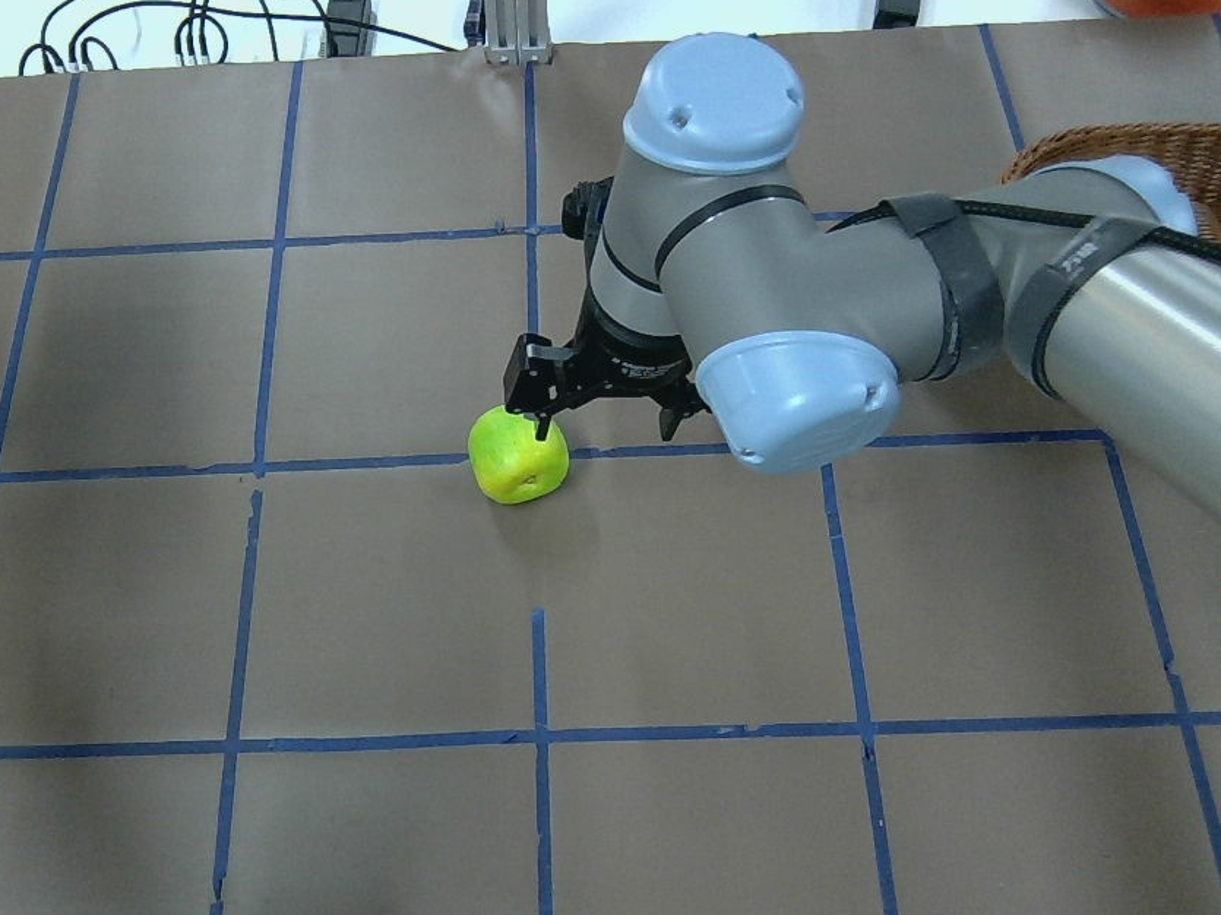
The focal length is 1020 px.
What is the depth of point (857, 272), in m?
0.430
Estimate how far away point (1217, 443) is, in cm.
34.4
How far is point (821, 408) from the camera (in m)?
0.412
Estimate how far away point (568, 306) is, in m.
0.947
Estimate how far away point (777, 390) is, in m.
0.417
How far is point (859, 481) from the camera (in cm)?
86.1
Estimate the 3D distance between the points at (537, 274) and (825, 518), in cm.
34.5
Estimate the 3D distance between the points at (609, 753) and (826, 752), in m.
0.164
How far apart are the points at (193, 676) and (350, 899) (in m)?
0.218
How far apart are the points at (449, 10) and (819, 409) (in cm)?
98.2
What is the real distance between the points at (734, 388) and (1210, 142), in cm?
75.8
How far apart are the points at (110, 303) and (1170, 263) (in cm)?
87.0
